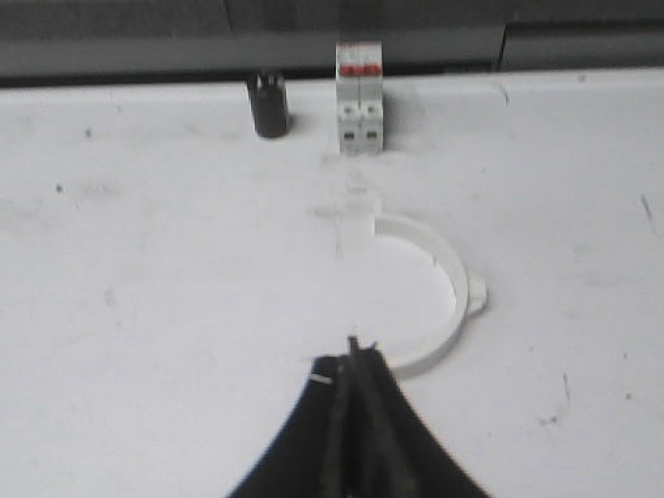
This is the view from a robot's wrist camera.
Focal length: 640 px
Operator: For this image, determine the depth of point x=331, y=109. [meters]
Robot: 0.54 m
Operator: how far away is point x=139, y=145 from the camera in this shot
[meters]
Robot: 0.53 m
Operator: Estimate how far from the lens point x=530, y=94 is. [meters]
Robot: 0.54 m
